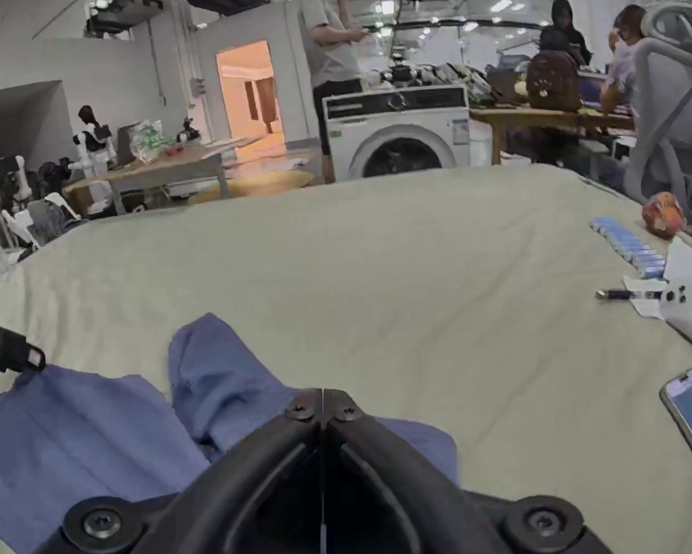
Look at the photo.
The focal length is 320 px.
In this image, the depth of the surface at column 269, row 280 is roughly 48.4 cm.
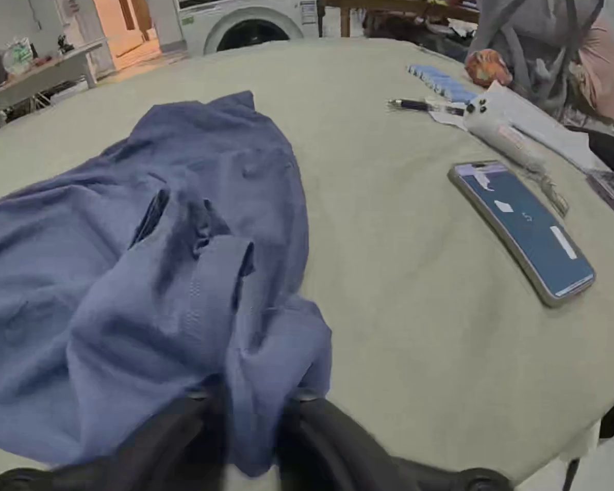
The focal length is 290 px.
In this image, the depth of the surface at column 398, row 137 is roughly 29.8 cm.
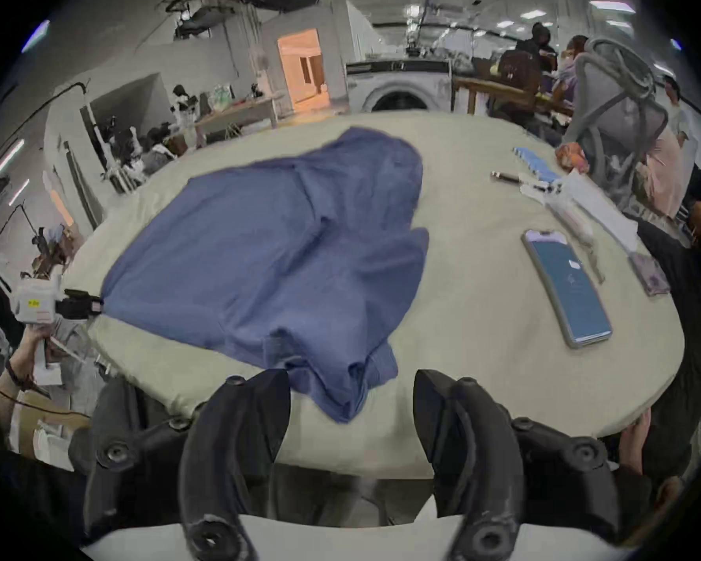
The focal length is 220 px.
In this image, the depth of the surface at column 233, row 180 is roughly 42.3 cm.
